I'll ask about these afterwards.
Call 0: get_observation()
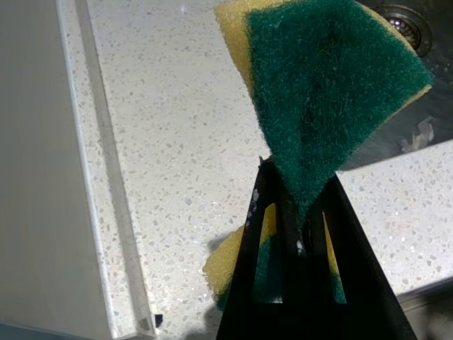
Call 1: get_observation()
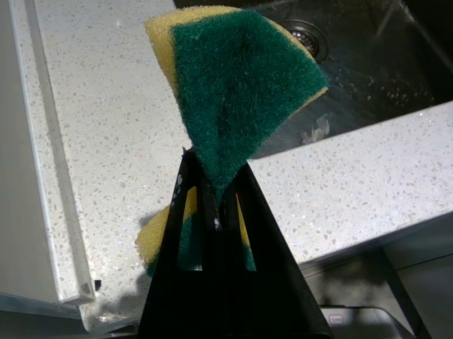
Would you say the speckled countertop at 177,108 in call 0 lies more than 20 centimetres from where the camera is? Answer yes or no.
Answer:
Yes.
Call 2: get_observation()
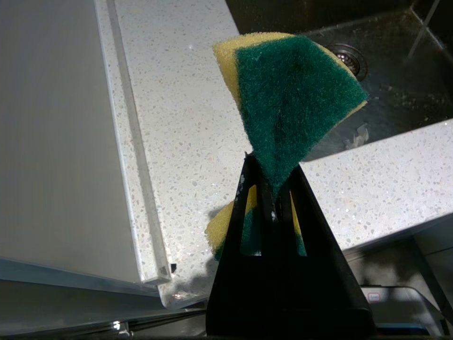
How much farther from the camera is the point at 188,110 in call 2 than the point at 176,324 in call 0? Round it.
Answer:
6 centimetres.
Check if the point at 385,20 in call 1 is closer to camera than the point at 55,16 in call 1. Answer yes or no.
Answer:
No.
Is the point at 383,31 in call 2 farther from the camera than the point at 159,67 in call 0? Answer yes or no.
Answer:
Yes.
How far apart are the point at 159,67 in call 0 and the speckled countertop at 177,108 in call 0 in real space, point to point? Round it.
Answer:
4 centimetres.
